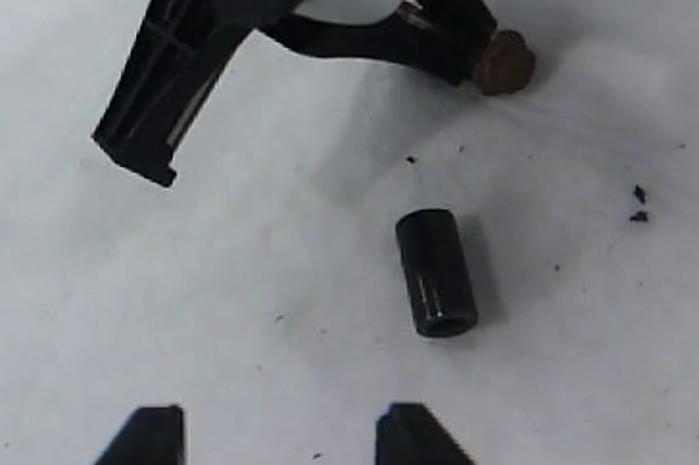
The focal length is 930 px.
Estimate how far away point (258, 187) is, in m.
0.32
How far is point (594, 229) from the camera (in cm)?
25.6
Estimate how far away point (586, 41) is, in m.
0.28
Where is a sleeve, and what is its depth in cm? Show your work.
Location: (436, 275)
Opposite edges: (422, 211), (449, 337)
Span in the image = √((449 − 422)² + (337 − 211)²) = 129 px
Real span ≈ 3.7 cm
Depth = focal length × real span ÷ span in the image = 930 × 3.7 ÷ 129 = 26.7 cm
